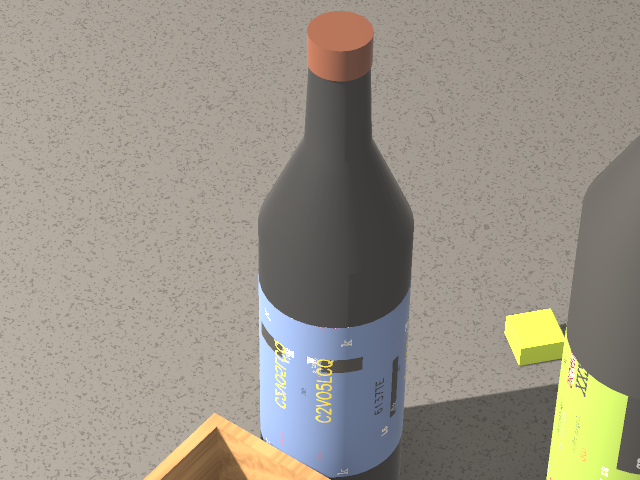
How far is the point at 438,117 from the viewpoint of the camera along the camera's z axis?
1363mm

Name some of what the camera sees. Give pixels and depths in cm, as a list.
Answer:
- block (534, 336): 119.3 cm

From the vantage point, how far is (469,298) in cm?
123.8

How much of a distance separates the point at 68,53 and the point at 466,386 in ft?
1.305

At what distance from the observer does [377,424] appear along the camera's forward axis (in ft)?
3.496

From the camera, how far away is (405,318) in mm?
1037

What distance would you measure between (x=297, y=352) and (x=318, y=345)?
14 mm

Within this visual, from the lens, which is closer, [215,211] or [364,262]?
[364,262]

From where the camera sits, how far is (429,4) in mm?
1454

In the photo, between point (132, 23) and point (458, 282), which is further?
point (132, 23)

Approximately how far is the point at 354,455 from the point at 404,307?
9.3 cm

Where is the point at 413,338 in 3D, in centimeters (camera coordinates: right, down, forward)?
(5.5, 5.8, 121.3)

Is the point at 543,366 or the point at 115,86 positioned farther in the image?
the point at 115,86

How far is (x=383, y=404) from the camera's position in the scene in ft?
3.474

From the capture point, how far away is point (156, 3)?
145.1 cm

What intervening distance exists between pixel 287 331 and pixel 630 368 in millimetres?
171

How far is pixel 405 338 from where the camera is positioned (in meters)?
1.050

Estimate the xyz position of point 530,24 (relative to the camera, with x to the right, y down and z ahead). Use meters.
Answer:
(0.146, -0.149, 1.438)
